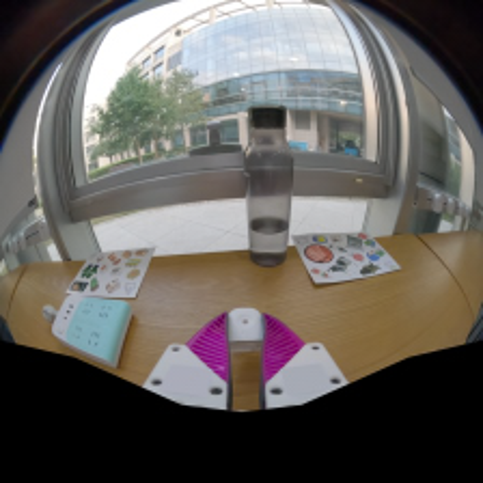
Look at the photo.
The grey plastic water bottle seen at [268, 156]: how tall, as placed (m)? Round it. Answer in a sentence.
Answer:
As it sits, the grey plastic water bottle seen at [268, 156] is 0.24 meters tall.
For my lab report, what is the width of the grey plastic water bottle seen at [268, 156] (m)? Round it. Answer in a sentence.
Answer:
The true width of the grey plastic water bottle seen at [268, 156] is 0.06 meters.
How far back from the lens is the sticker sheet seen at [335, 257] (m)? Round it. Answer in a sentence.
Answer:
From where the picture was taken, the sticker sheet seen at [335, 257] is about 0.32 meters away.
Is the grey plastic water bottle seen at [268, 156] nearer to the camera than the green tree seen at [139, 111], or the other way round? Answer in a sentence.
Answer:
Depth-wise, of the green tree seen at [139, 111] and the grey plastic water bottle seen at [268, 156], the nearer is the grey plastic water bottle.
